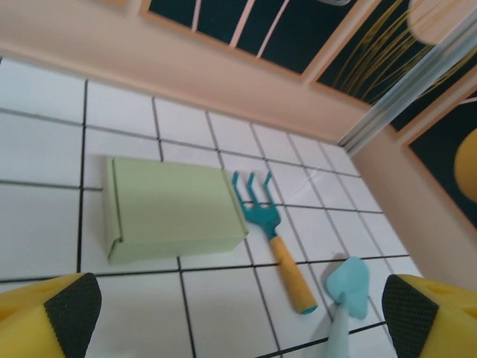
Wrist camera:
Q1. Relative to the hand, does the green box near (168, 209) fall on the left or right?
A1. left

Q2. In gripper-forward terms, how far away is the green box from the tips?
A2. 19.8 cm

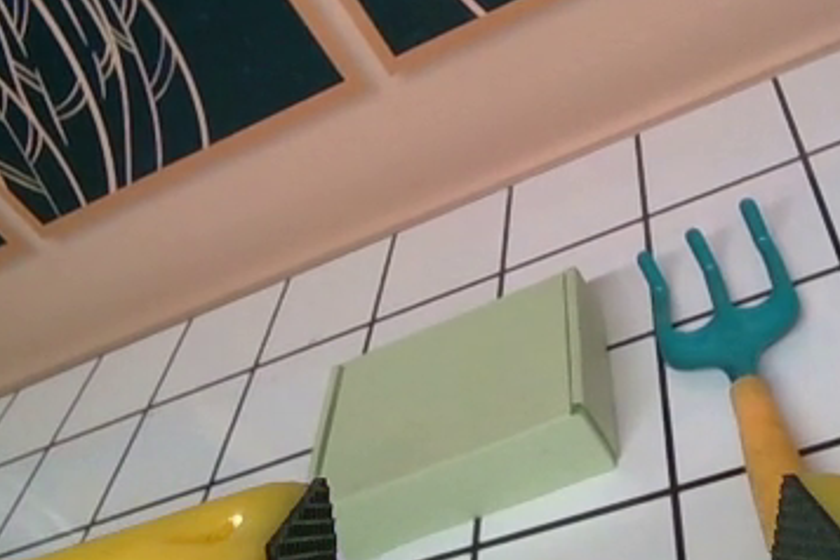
Q3. Relative to the hand, does the orange handle fall on the left or right?
A3. right

Q4. In gripper-forward terms, how far away is the orange handle from the tips?
A4. 22.2 cm

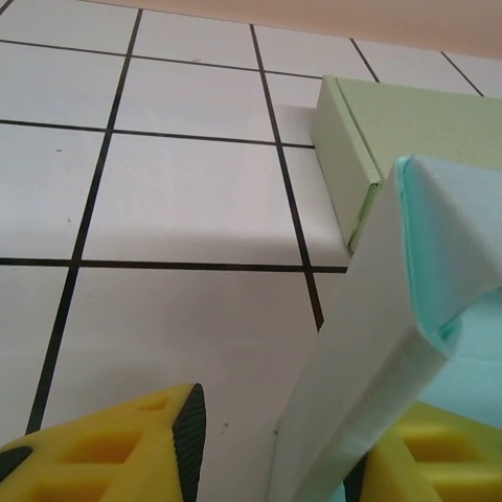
Q5. Relative to the hand, does the sage-green cardboard box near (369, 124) fall on the left or right?
A5. right

Q6. In gripper-forward terms, how far away is the sage-green cardboard box from the tips?
A6. 14.5 cm

